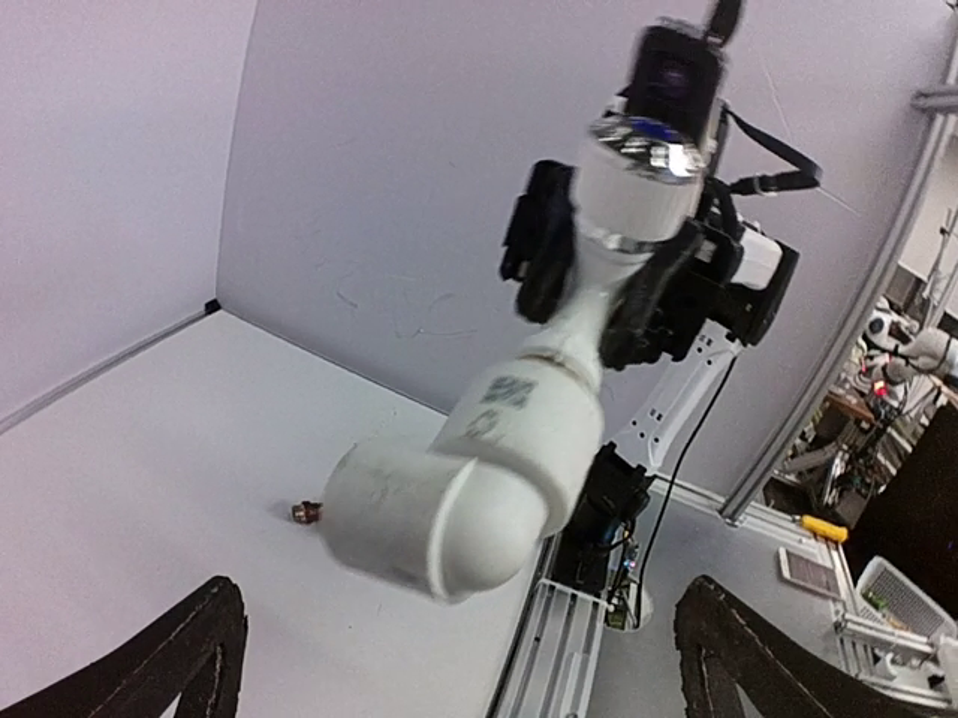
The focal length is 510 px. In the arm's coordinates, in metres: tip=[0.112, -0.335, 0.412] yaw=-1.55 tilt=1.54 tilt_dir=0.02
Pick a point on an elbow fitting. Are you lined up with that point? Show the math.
Elbow fitting: pixel (451, 510)
Spot straight below the gripper: (467, 607)
Offset right in the image ≈ -0.008 m
Offset up in the image ≈ 0.011 m
Image right, in the arm's axes = (cos(yaw), sin(yaw)) = (cos(-1.55), sin(-1.55)) = (0.021, -1.000)
Image up, in the arm's axes = (-sin(yaw), cos(yaw)) = (1.000, 0.021)
Move = offset right × image right + offset up × image up = -0.008 × (0.021, -1.000) + 0.011 × (1.000, 0.021) = (0.011, 0.008) m
Goal = tip + move = (0.112, -0.335) + (0.011, 0.008) = (0.123, -0.327) m
Distance to move = √(0.011² + 0.008²) = 0.014 m
Lined up (within 0.02 m)? 0.014 < 0.02, so yes
